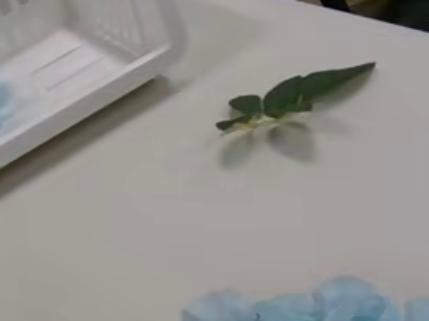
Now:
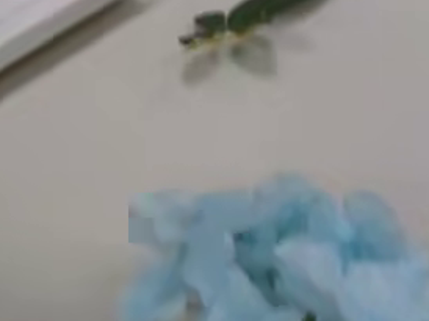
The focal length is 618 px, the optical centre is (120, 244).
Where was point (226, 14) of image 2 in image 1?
[261, 99]
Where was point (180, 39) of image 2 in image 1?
[219, 124]
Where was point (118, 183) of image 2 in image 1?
[157, 270]
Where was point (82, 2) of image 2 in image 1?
[117, 83]
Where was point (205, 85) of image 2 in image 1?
[244, 169]
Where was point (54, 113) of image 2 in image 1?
[89, 194]
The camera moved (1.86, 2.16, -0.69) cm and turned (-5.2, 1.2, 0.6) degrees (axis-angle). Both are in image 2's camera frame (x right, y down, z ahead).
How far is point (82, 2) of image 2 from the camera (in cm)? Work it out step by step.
Same point in image 1: (117, 83)
Lens distortion: small
With the camera's turn undone = (117, 83) rotated by (5.2, -1.2, -0.6) degrees = (102, 22)
Disparity in x = 102 − 82 = 20 px
Pixels from centre = 102 − 120 = -18 px
Depth = (focal length × move right − pixels from centre × move ahead) ÷ disparity = (618 × 1.86 − (-18) × (-0.69)) ÷ 20 = (1149.48 − 12.42) ÷ 20 = 1137.06 ÷ 20 = 56.9 cm
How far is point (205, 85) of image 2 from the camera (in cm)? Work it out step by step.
Same point in image 1: (244, 169)
Lens distortion: small
With the camera's turn undone = (244, 169) rotated by (5.2, -1.2, -0.6) degrees = (231, 110)
Disparity in x = 231 − 205 = 26 px
Pixels from centre = 231 − 120 = 111 px
Depth = (focal length × move right − pixels from centre × move ahead) ÷ disparity = (618 × 1.86 − 111 × (-0.69)) ÷ 26 = (1149.48 − (-76.59)) ÷ 26 = 1226.07 ÷ 26 = 47.2 cm
